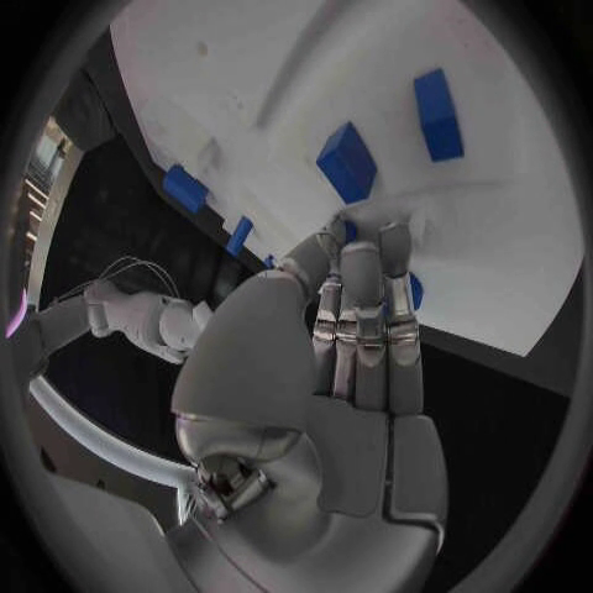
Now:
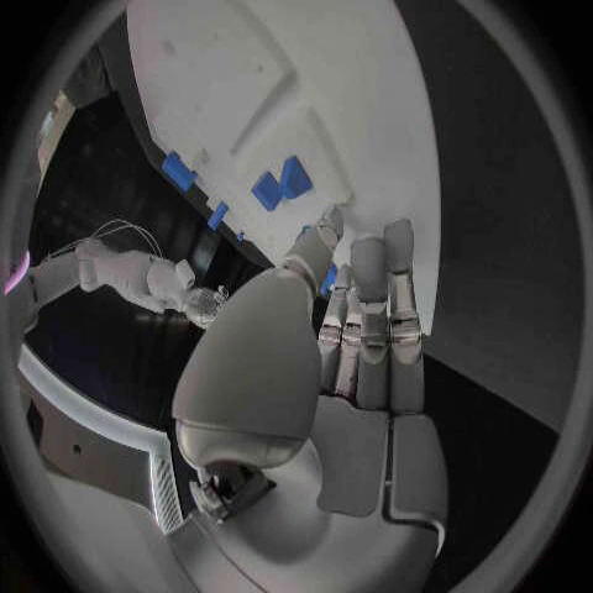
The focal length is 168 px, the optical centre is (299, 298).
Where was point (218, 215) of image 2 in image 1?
[238, 237]
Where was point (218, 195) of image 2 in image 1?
[237, 210]
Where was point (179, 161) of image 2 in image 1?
[183, 173]
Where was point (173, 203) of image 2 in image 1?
[188, 236]
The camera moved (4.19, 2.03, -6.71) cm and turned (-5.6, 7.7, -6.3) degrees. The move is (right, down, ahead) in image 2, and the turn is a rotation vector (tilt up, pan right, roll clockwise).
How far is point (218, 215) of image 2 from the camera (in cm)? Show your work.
Same point in image 1: (238, 237)
Lens distortion: too large to triangulate
Depth ≈ 23.0 cm
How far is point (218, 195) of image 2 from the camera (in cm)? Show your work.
Same point in image 1: (237, 210)
Lens distortion: too large to triangulate
Depth ≈ 24.3 cm
